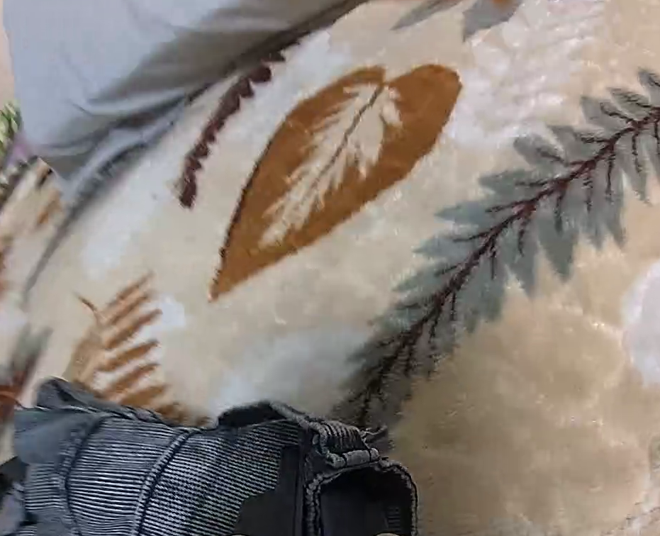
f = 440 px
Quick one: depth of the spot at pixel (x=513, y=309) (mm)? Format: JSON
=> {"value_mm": 143}
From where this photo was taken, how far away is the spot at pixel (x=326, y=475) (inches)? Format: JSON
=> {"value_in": 3.8}
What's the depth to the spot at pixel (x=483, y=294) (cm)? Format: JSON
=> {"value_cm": 15.2}
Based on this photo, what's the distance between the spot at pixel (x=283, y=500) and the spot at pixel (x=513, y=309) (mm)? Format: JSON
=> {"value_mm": 101}
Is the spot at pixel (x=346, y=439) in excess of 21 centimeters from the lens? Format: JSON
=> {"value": false}
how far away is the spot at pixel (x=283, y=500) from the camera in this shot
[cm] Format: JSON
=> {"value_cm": 8.8}
